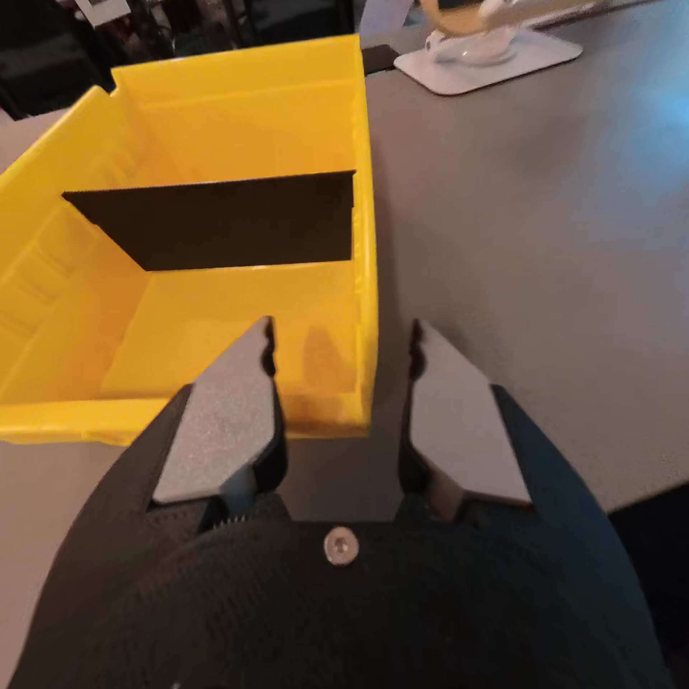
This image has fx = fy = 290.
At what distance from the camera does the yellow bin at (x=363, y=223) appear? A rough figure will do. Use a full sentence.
The distance from the camera to the yellow bin at (x=363, y=223) is 12 cm.
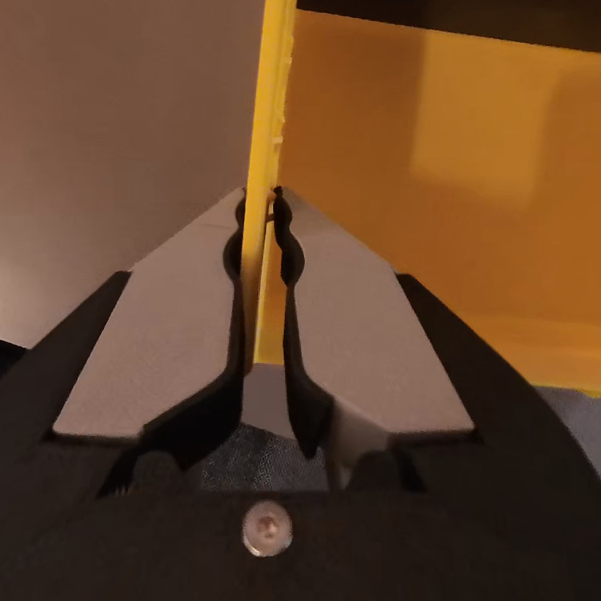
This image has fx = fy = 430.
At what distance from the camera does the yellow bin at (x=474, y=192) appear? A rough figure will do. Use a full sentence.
The distance from the camera to the yellow bin at (x=474, y=192) is 21 cm.
